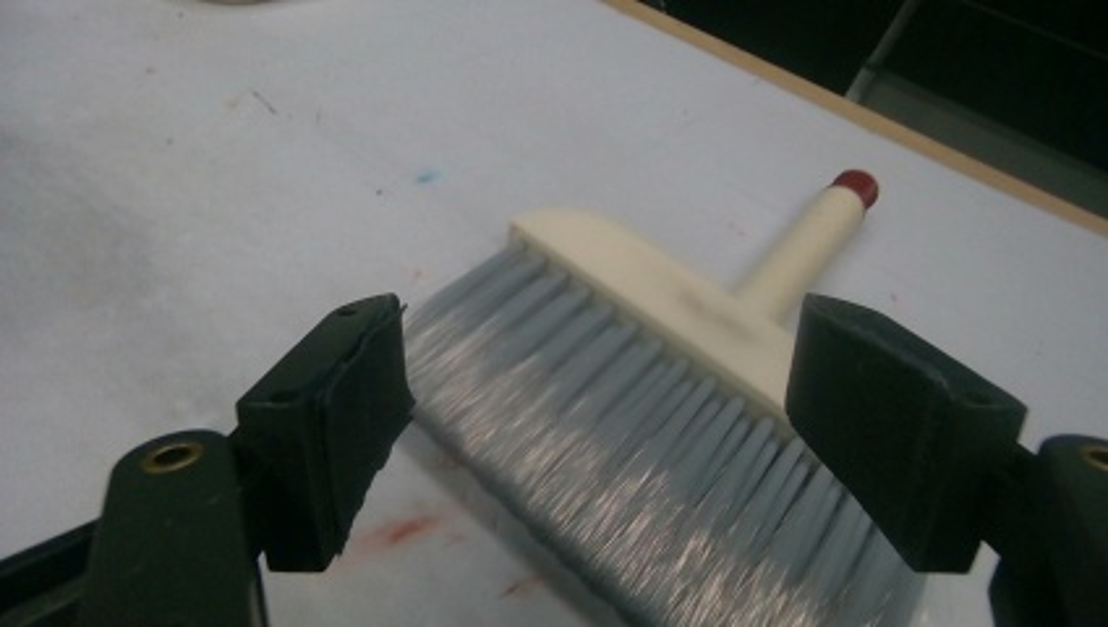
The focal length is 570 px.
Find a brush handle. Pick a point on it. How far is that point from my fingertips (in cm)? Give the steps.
Where the fingertips would meet: at (598, 346), depth ≈ 11.2 cm
Brush handle: at (774, 286), depth ≈ 20.9 cm
Forward = object depth - fingertip depth = 20.9 - 11.2 = 9.7 cm
Right of the fingertips ≈ 7.3 cm
Down from the fingertips ≈ -1.6 cm
Distance = √(forward² + right² + down²) = √(9.7² + 7.3² + (-1.6)²) = 12.2 cm
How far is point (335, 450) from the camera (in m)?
0.071
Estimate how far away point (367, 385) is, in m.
0.081
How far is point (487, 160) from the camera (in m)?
0.259
